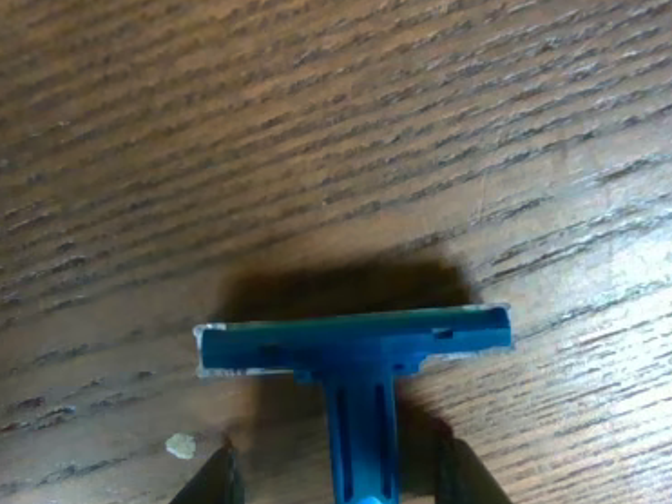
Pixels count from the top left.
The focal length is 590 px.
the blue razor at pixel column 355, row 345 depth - 0.077 m
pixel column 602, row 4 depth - 0.075 m
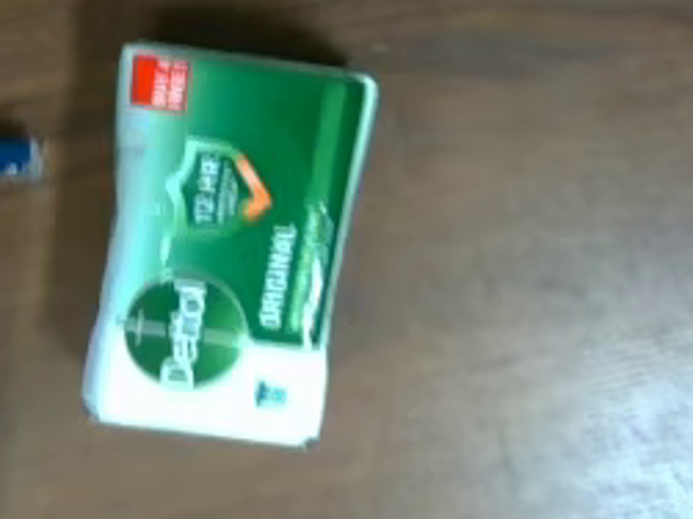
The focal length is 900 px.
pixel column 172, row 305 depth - 0.197 m
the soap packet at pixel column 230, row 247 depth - 0.195 m
